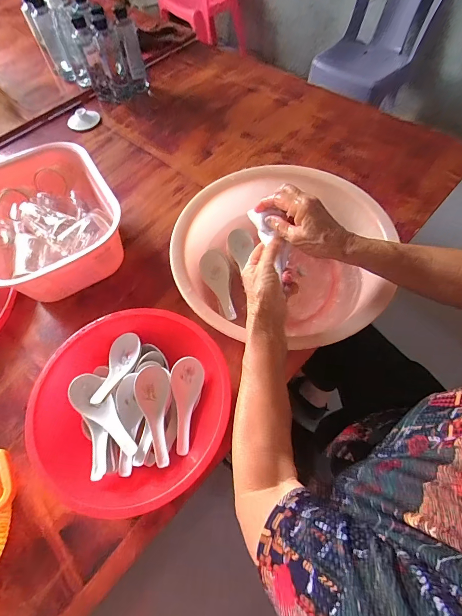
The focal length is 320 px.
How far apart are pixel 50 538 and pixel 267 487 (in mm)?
313

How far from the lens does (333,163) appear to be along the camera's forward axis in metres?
0.704

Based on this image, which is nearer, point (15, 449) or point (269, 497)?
point (269, 497)

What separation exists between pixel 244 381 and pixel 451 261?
275mm

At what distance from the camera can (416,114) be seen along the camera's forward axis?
4.891ft

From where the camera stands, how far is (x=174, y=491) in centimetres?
35.6

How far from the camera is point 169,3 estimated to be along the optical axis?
5.346 ft

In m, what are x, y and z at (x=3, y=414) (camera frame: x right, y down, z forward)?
(-0.342, 0.160, 0.483)

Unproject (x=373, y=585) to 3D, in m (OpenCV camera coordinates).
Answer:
(0.078, 0.151, 0.175)

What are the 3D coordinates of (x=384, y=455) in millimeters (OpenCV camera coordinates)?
(159, 153, 334)

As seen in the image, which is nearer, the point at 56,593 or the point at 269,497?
the point at 269,497

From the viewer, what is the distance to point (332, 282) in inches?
21.71

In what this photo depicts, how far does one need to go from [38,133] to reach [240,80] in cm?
54.2

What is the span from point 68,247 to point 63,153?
20.7cm

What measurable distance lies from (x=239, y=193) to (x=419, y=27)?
4.254ft

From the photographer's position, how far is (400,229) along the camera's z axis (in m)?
0.611

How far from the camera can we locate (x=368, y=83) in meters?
1.390

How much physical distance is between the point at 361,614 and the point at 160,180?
2.414 feet

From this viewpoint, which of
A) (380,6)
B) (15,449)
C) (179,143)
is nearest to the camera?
(15,449)

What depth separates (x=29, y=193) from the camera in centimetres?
59.4

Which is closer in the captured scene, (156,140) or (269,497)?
(269,497)

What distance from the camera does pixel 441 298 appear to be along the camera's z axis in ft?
1.278

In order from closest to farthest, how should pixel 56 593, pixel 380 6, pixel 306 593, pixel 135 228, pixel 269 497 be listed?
1. pixel 306 593
2. pixel 269 497
3. pixel 56 593
4. pixel 135 228
5. pixel 380 6
